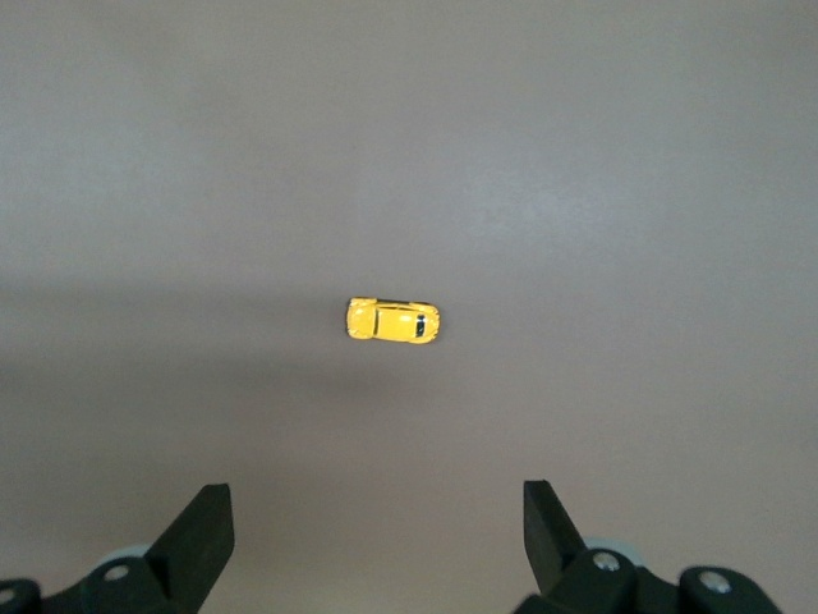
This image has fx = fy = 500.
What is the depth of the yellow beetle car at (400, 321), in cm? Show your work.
True size ~ 10.3 cm
Opposite edges: (346, 317), (438, 324)
Apparent size = sqrt((438 - 346)**2 + (324 - 317)**2) = 92 px
Depth = focal length * true size / apparent size = 500 * 10.3 / 92 = 56.0 cm
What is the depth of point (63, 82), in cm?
58.1
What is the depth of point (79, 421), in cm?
63.5
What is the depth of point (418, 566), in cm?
62.8
